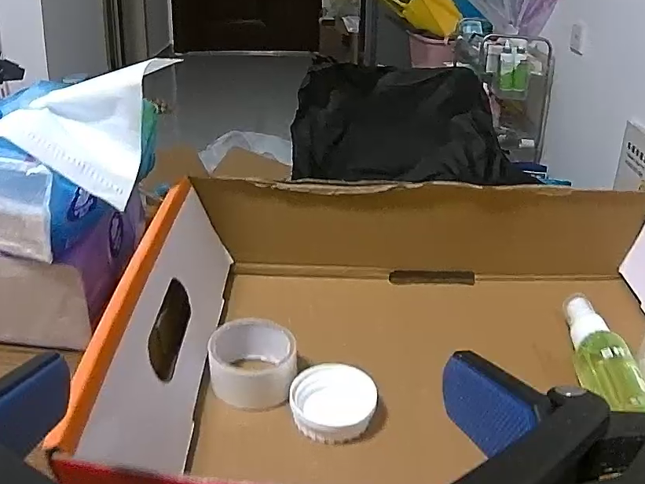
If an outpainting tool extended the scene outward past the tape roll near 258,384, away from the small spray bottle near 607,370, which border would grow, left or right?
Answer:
left
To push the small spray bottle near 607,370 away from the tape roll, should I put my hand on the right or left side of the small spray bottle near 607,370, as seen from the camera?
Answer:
left
